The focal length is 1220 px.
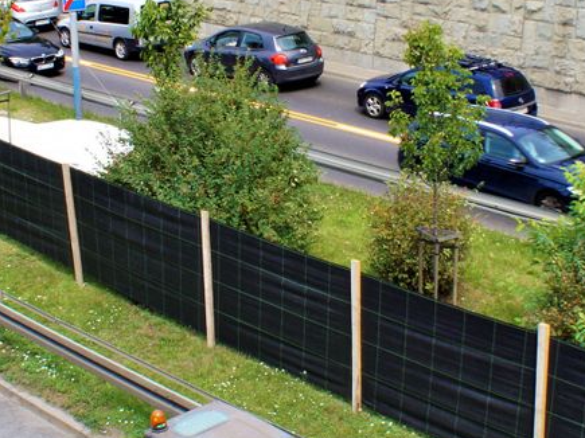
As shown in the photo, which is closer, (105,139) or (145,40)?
(105,139)

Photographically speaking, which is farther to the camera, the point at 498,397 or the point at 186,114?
the point at 186,114

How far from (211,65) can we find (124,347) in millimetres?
5301

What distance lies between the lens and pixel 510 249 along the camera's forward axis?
18765mm

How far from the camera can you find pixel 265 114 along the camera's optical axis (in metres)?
18.2

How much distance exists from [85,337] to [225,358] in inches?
71.8

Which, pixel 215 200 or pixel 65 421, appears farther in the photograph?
pixel 215 200

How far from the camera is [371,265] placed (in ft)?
56.9

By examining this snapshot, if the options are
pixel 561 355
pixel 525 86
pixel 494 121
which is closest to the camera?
pixel 561 355

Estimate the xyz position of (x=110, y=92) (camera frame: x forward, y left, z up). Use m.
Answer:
(31.23, 4.65, 3.27)

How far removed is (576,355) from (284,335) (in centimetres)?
427

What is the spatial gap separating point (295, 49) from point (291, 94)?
3.88 ft

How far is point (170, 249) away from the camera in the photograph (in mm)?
16122

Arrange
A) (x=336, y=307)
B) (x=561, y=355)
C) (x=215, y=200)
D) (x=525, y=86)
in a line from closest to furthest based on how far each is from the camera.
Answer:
(x=561, y=355) < (x=336, y=307) < (x=215, y=200) < (x=525, y=86)

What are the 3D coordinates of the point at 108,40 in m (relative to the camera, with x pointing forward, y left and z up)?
(36.62, 5.55, 5.38)

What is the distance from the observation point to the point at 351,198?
2139 centimetres

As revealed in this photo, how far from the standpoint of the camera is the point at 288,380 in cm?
1463

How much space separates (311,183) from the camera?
58.6ft

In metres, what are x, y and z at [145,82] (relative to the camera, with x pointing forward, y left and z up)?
(32.56, 3.92, 3.66)

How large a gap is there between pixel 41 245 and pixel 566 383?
978cm

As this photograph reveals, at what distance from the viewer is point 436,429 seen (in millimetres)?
13121

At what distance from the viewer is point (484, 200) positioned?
2042 cm

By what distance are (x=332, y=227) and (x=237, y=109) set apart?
2.86 metres
